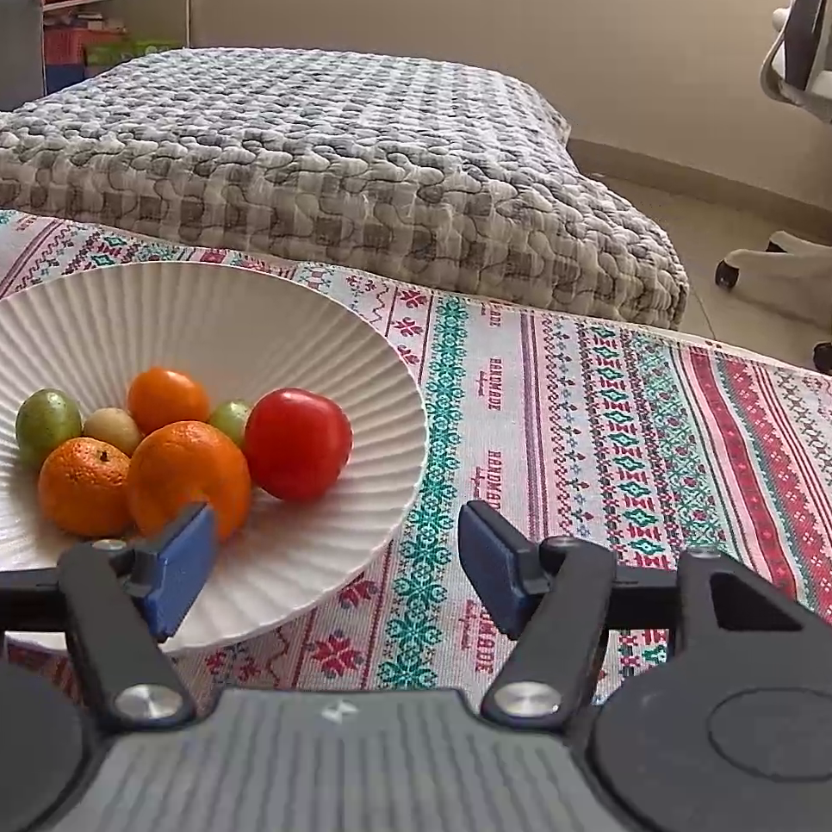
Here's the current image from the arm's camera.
Input: How wide is the red tomato at [297, 442] where the fingers would close on it?
Options: 1.8 centimeters | 2.6 centimeters | 1.3 centimeters | 3.6 centimeters
Output: 3.6 centimeters
Input: Distance between the mandarin at [84, 485] and the red tomato at [297, 442] please
Options: 14.2 centimeters | 7.3 centimeters | 54.0 centimeters | 27.7 centimeters
Output: 7.3 centimeters
Input: What is the true 3D distance from the white ribbed plate at [136, 332] to the green fruit at [47, 420]?
Options: 4.5 centimeters | 7.7 centimeters
Output: 7.7 centimeters
